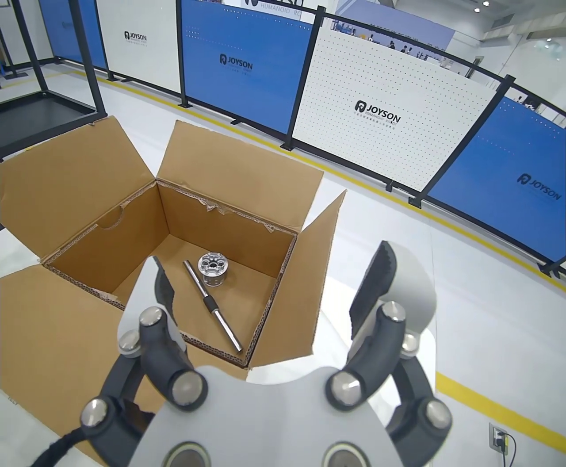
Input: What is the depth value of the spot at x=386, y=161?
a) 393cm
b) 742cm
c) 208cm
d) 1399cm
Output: c
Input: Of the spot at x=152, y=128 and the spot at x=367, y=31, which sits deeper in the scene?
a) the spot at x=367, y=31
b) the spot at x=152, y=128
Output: b
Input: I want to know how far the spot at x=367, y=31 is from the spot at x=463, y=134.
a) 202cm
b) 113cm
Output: b
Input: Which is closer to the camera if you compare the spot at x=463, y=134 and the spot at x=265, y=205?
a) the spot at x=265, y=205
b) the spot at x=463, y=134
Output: a
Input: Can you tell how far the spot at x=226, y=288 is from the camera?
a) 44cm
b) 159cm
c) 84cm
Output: a
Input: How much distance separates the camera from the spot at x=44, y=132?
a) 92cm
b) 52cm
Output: b
